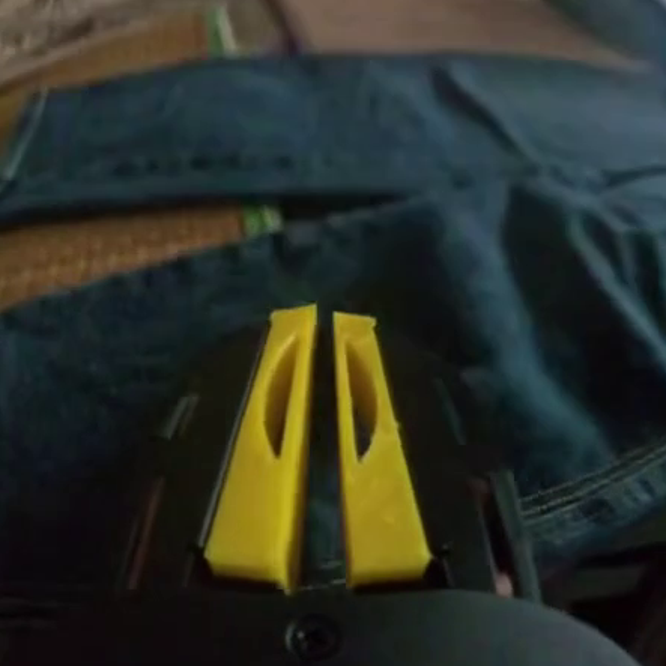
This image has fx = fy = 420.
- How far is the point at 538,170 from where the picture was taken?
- The camera is 35.6 cm from the point at 538,170.
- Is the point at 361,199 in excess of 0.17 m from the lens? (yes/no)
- yes
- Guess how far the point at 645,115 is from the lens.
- 48.3 cm or so.
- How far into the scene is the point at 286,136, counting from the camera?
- The depth is 32.4 cm.
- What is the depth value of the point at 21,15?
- Depth: 33.0 cm.
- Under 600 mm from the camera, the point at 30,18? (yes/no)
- yes
